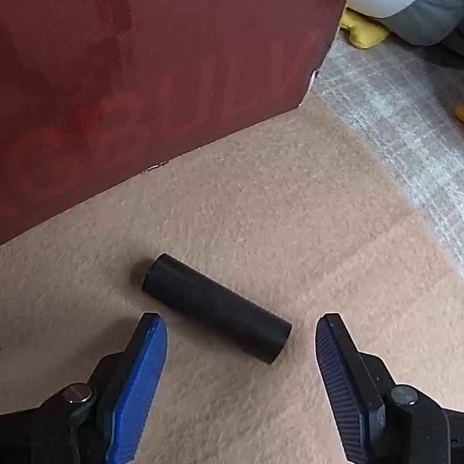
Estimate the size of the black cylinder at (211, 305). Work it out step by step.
True span ≈ 5.2 cm
Edges: (148, 270), (283, 346)
Apparent span = sqrt((283 - 148)^2 + (346 - 270)^2) = 155 px
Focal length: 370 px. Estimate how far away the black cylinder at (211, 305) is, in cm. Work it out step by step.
Distance = focal length * true span / apparent span = 370 * 5.2 / 155 = 12.4 cm
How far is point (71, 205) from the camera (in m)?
0.140
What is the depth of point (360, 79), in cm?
19.6
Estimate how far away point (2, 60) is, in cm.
6.7
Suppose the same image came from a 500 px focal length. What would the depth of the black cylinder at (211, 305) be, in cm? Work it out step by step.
Distance = focal length * true span / apparent span = 500 * 5.2 / 155 = 16.8 cm
